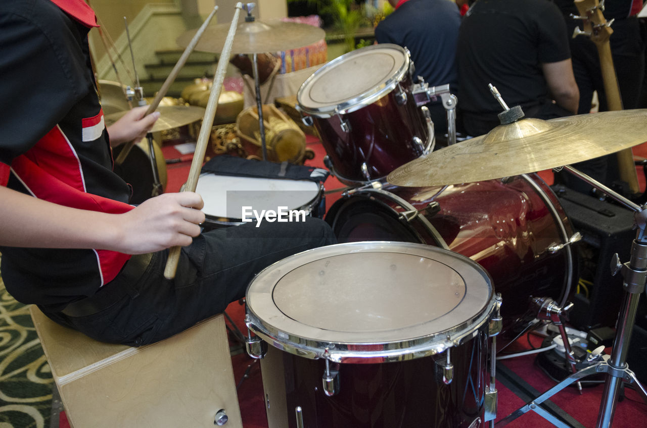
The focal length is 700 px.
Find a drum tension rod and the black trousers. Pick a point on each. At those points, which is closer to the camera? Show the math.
Drum tension rod: at (330, 377), depth ≈ 106.4 cm
Black trousers: at (191, 282), depth ≈ 126.3 cm
Depths: 106.4 < 126.3
Answer: drum tension rod
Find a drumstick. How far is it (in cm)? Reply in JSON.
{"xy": [169, 82], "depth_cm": 136.9}
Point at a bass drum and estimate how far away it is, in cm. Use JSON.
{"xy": [475, 230], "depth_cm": 147.2}
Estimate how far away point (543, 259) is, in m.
1.521
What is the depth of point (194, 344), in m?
1.303
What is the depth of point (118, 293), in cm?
119.9
